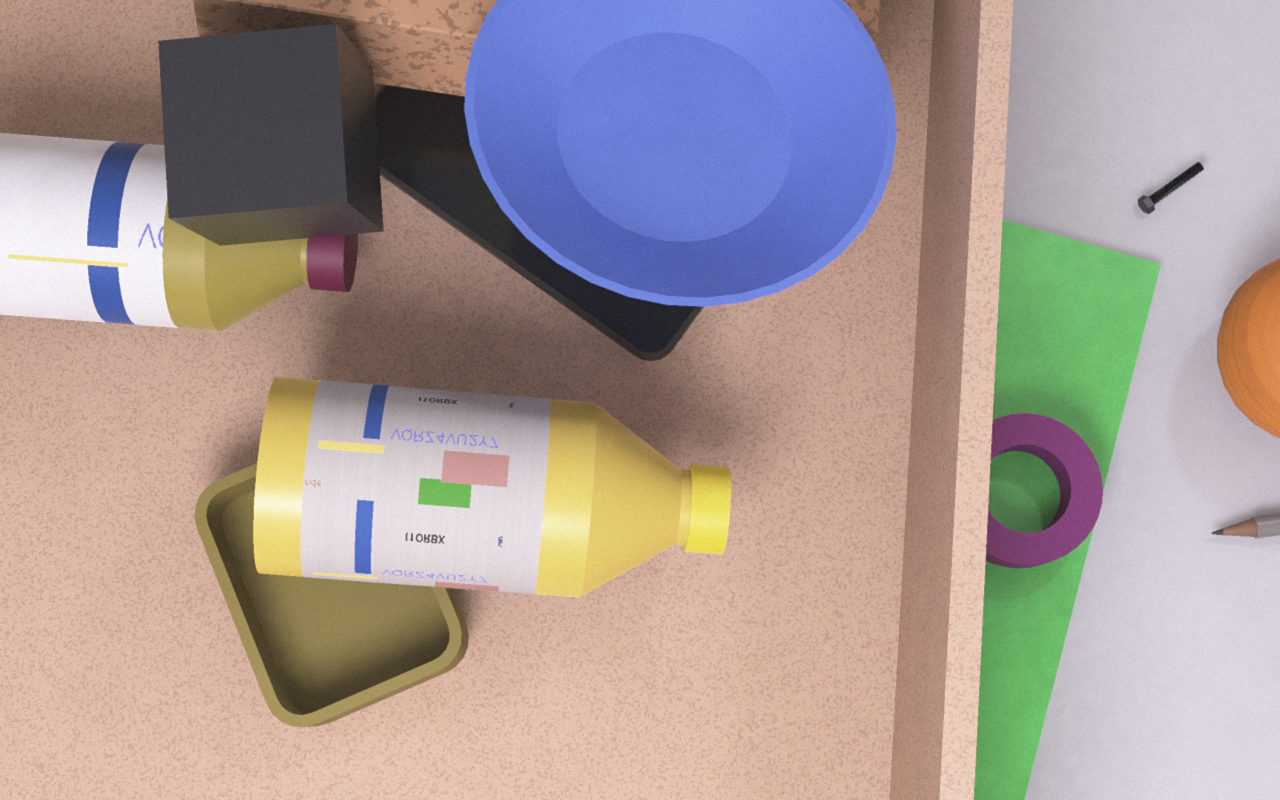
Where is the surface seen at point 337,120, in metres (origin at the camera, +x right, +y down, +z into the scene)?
(-0.095, -0.088, 0.609)

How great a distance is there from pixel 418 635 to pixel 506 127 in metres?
0.20

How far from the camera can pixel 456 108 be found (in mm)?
728

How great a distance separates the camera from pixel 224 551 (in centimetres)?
69.4

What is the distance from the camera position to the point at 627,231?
2.049ft

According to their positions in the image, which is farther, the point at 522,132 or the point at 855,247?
the point at 855,247

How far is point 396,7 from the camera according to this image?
2.122ft

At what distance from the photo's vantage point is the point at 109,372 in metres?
0.72

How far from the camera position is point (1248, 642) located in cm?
71.1

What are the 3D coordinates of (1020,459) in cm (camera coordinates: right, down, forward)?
(14.1, 2.2, 71.9)

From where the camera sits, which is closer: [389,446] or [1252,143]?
[389,446]

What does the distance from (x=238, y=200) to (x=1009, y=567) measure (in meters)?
0.31

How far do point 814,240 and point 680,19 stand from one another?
0.313ft

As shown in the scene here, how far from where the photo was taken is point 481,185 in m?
0.72

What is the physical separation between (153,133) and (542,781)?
0.28 metres

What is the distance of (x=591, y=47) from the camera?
64.7cm
